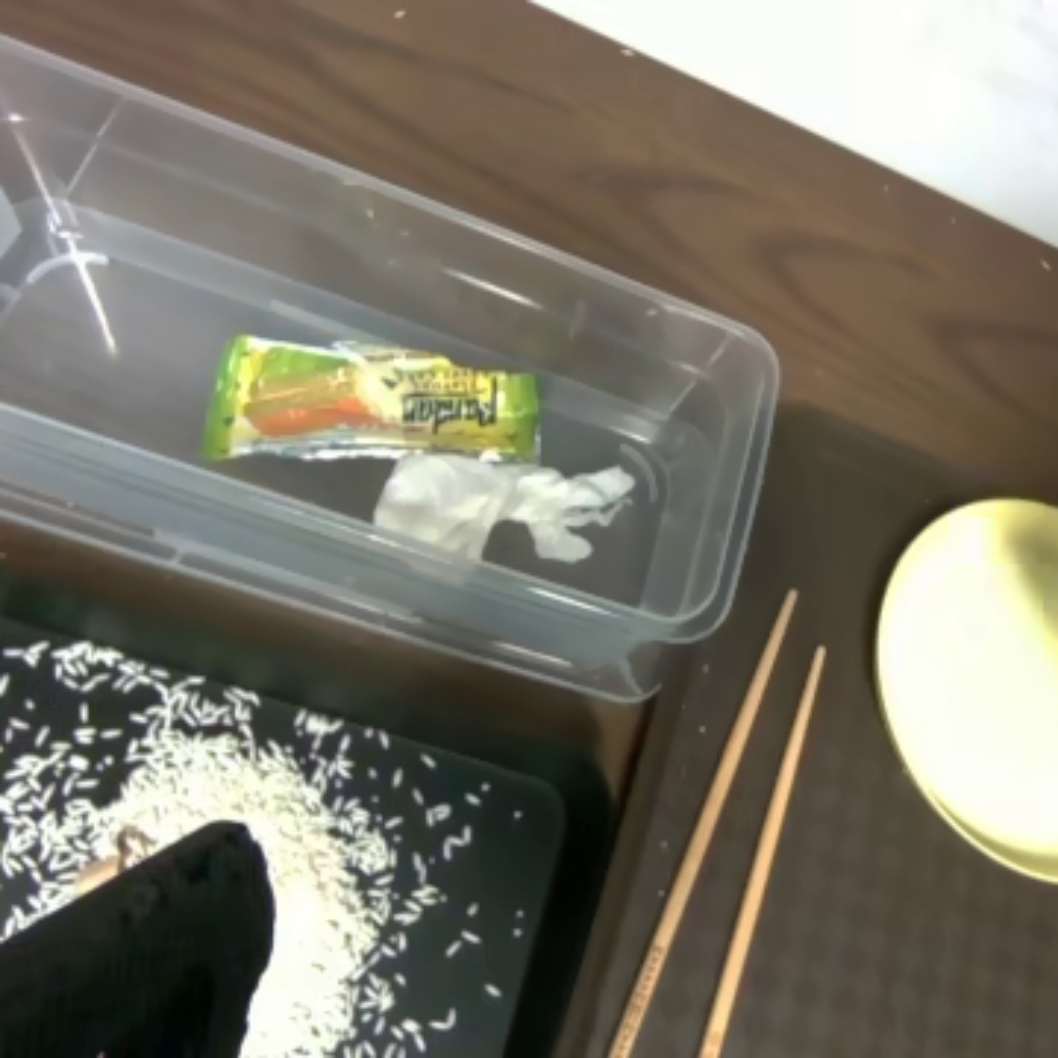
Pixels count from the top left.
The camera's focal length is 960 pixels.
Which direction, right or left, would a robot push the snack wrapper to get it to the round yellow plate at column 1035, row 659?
Right.
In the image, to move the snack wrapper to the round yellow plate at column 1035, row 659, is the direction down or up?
Down.
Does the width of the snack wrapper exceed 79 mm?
No.
